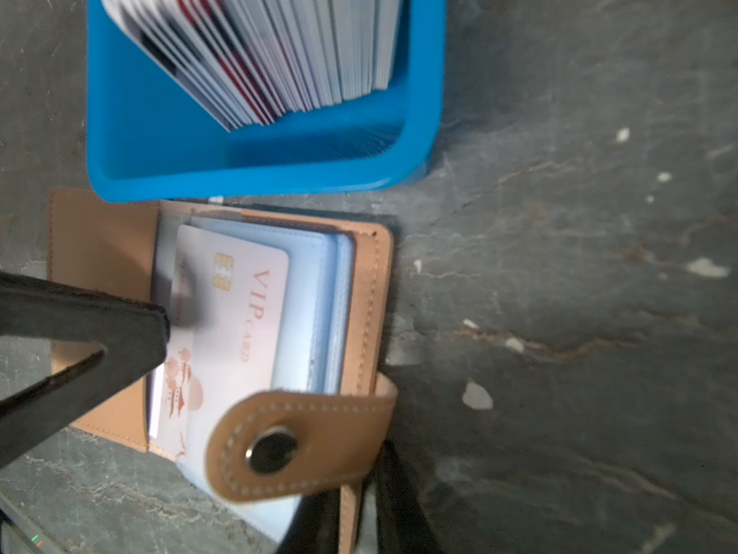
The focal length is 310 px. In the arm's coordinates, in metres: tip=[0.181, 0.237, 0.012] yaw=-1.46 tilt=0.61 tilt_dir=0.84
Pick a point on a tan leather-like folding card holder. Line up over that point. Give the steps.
Tan leather-like folding card holder: pixel (101, 249)
Going straight down, the gripper lands at: (364, 454)
Gap right in the image ≈ -0.119 m
Gap up in the image ≈ 0.060 m
Image right, in the arm's axes = (cos(yaw), sin(yaw)) = (cos(-1.46), sin(-1.46)) = (0.111, -0.994)
Image up, in the arm's axes = (-sin(yaw), cos(yaw)) = (0.994, 0.111)
Move = gap right * image right + gap up * image up = -0.119 * (0.111, -0.994) + 0.060 * (0.994, 0.111) = (0.046, 0.125) m
Goal = tip + move = (0.181, 0.237) + (0.046, 0.125) = (0.227, 0.362) m
Length of the move = sqrt(0.046^2 + 0.125^2) = 0.133 m
Lined up before the move (within 0.02 m)? 0.133 >= 0.02, so no
